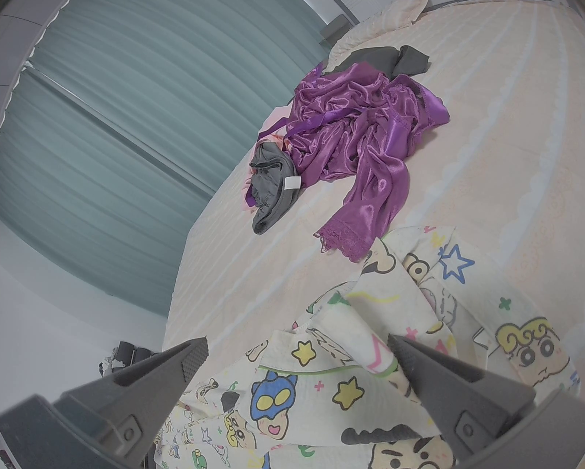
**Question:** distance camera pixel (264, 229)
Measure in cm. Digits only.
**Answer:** 34.6

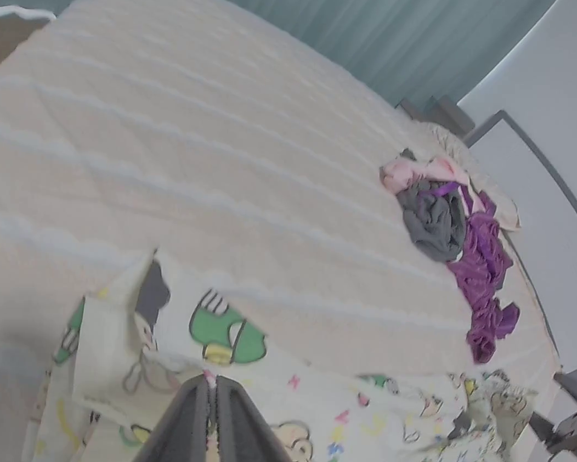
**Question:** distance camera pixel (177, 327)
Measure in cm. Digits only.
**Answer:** 13.6

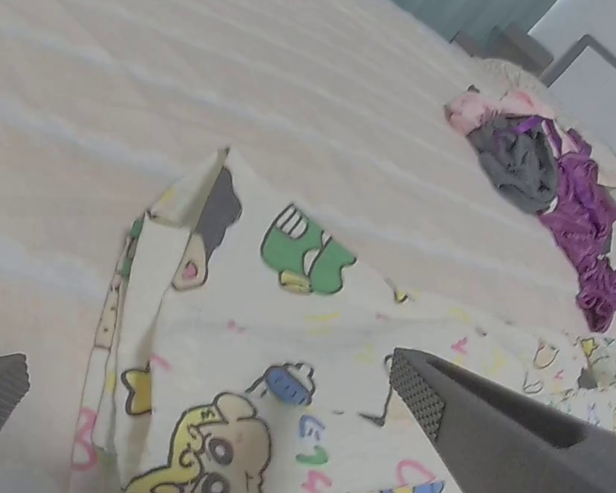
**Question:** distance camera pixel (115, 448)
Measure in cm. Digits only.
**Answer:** 10.6

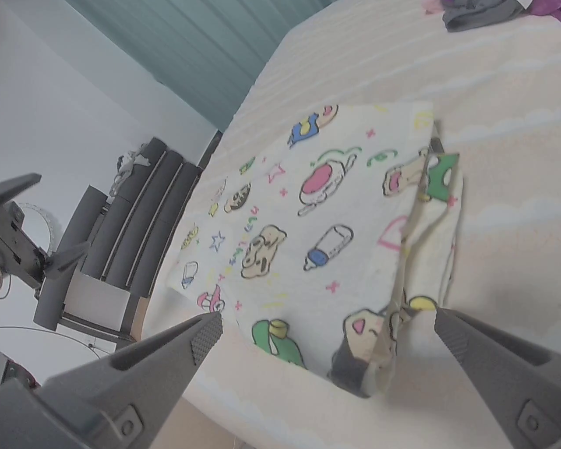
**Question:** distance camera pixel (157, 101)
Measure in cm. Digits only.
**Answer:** 174.8

